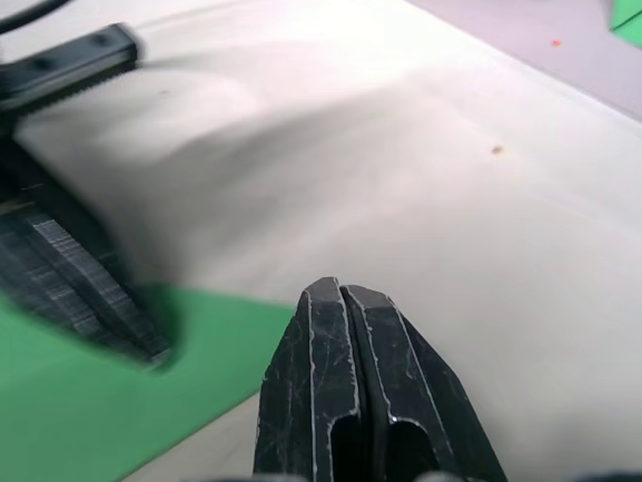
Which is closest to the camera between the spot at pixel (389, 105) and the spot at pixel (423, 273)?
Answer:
The spot at pixel (423, 273) is nearer.
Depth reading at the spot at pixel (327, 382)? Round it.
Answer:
It's roughly 6 cm from the lens.
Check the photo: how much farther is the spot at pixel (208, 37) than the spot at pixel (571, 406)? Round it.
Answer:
11 cm farther.
